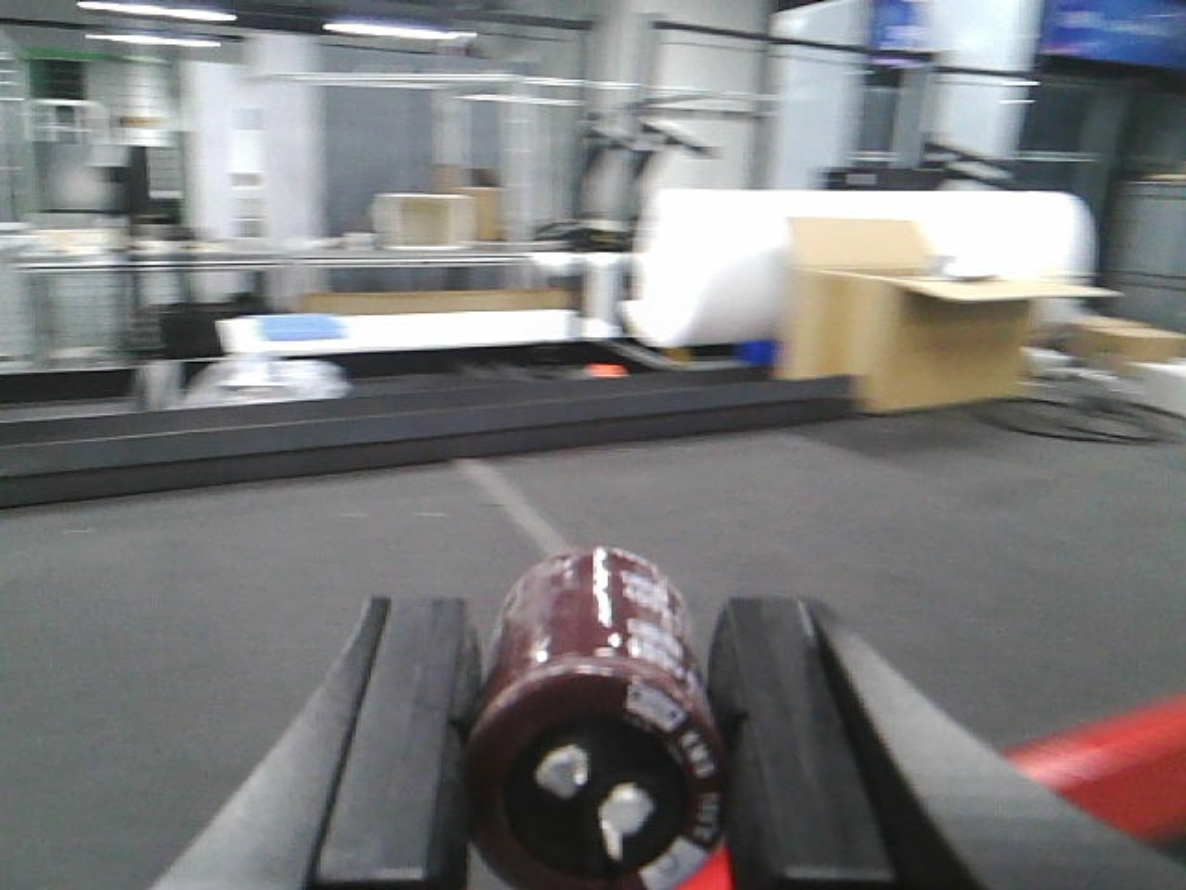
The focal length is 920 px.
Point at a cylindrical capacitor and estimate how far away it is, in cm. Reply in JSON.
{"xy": [595, 751], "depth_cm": 9.1}
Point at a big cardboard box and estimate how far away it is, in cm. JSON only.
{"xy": [920, 342], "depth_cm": 179.4}
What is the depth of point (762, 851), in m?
0.08
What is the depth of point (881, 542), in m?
1.03
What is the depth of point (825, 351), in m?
1.95
